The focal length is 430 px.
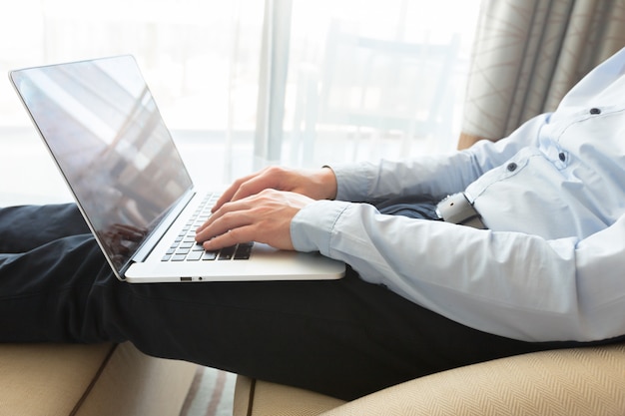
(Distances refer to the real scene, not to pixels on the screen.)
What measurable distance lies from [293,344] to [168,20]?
3.76 ft

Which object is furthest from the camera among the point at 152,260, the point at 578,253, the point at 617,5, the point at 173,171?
the point at 617,5

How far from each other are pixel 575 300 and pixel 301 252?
1.22 feet

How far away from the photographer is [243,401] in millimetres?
631

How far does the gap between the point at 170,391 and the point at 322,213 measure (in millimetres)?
576

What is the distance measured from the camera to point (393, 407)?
0.47 meters

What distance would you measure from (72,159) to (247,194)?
0.30 m

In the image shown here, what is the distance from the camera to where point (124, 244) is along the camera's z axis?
25.6 inches

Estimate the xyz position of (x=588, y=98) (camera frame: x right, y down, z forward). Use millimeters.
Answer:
(593, -236, 917)

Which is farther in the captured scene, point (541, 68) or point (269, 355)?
point (541, 68)

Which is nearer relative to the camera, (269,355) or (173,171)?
(269,355)

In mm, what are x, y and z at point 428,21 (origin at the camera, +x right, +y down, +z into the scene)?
(381, -612, 1401)

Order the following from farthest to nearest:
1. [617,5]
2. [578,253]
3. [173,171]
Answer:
[617,5] > [173,171] > [578,253]

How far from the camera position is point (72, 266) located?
25.3 inches

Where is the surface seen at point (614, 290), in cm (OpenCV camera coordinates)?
(36, 10, 51)

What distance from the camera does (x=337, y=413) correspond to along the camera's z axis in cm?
50

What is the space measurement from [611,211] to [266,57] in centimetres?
107

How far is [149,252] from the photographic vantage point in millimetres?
701

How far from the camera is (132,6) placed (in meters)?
1.31

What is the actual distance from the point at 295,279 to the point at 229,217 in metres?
0.15

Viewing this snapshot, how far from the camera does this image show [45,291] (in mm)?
621

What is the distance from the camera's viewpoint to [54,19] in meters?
1.30

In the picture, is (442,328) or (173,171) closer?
(442,328)
